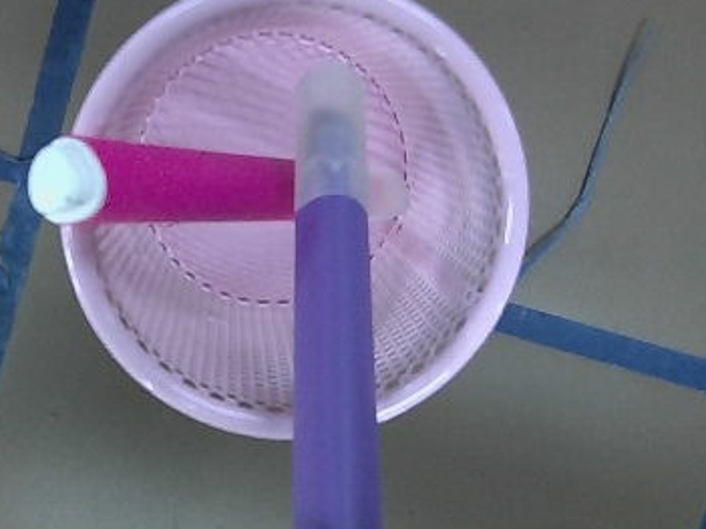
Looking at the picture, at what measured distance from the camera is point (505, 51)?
0.272 meters

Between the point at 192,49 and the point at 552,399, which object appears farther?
the point at 552,399

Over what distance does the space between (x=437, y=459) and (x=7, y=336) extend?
13.7 centimetres

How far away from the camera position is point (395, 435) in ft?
0.954

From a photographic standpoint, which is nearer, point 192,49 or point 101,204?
point 101,204

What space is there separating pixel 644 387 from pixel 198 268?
0.149 meters

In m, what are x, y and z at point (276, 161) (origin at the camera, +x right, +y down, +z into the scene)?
(-0.017, -0.023, 0.208)

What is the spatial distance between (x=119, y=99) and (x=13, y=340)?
12.5cm

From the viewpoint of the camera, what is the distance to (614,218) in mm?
287

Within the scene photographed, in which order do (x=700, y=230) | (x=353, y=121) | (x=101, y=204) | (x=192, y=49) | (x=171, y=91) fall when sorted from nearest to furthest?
(x=101, y=204)
(x=192, y=49)
(x=353, y=121)
(x=171, y=91)
(x=700, y=230)

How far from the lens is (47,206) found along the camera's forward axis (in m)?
0.152

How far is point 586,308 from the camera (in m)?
0.292

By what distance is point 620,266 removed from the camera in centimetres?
29.0

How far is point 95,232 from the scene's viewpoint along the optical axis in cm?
17.7

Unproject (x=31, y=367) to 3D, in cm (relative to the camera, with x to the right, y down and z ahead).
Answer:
(-9.6, 3.1, 27.0)

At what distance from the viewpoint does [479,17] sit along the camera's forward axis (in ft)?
0.884

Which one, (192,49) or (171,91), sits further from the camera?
(171,91)

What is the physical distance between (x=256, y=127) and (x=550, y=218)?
0.096 meters

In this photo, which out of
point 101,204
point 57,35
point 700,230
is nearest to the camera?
point 101,204

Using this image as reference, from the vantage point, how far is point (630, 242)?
0.289 m

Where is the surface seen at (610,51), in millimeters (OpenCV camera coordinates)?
(74, -62, 277)

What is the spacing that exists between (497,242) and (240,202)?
5.3cm

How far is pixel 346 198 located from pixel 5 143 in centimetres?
12.0
